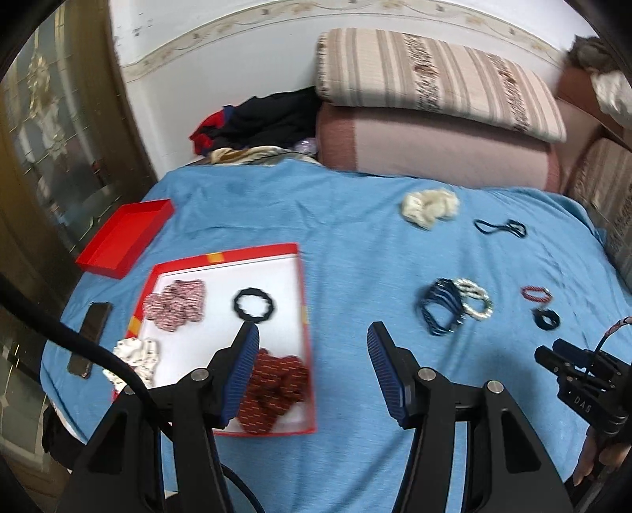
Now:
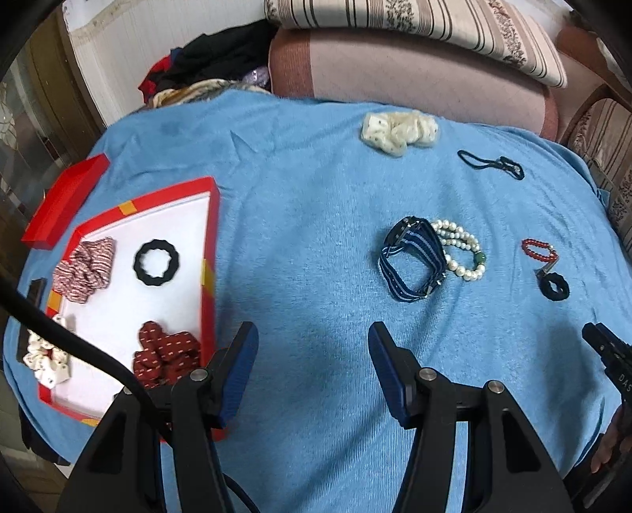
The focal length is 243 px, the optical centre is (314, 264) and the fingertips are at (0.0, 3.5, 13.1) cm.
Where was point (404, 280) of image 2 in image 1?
[436, 320]
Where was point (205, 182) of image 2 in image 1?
[290, 247]
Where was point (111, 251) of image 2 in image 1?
[203, 291]
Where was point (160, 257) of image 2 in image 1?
[258, 302]
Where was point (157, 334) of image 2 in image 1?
[269, 357]
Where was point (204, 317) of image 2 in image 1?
[305, 347]
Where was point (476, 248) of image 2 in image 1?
[486, 297]
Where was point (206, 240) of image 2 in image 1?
[299, 292]
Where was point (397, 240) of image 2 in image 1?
[431, 294]
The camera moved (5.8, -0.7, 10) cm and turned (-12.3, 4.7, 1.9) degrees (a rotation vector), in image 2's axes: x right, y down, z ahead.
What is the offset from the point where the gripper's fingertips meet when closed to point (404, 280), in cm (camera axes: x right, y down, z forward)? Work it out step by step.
Same point in image 1: (436, 320)
Lens distortion: too large to triangulate
Estimated depth ≈ 20.9 cm
Right of the camera ≈ 8.1 cm
Down from the camera ≈ 1.4 cm
Offset = (right, down, depth) − fingertips = (8.1, 1.4, 20.9) − (0.0, 3.5, 13.1) = (8.1, -2.1, 7.8) cm
Between the fingers? no
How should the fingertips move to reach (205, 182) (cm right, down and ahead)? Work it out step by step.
Same point in image 1: (290, 247)
Lens distortion: too large to triangulate
Estimated depth ≈ 25.3 cm
Right of the camera ≈ -12.8 cm
Down from the camera ≈ -9.6 cm
Offset = (right, down, depth) − fingertips = (-12.8, -9.6, 25.3) − (0.0, 3.5, 13.1) = (-12.8, -13.1, 12.2) cm
Between the fingers? no
